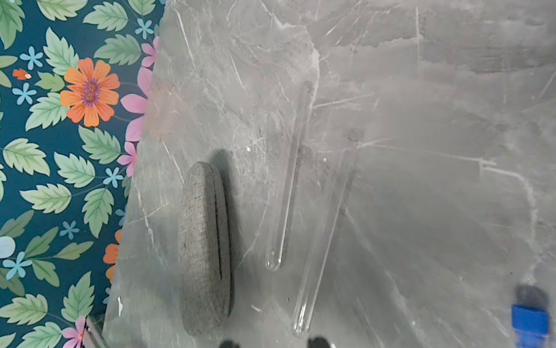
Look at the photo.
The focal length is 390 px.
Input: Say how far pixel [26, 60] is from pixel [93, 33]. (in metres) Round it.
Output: ~0.11 metres
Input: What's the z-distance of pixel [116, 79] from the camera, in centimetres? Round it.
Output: Looks like 67 centimetres.
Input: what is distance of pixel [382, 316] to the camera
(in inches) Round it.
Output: It's about 11 inches away.
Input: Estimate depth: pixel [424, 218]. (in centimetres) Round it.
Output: Maybe 26 centimetres.
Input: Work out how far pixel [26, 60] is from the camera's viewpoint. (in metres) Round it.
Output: Pixel [26, 60] sits about 0.58 metres away.
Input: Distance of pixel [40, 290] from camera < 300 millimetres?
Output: No
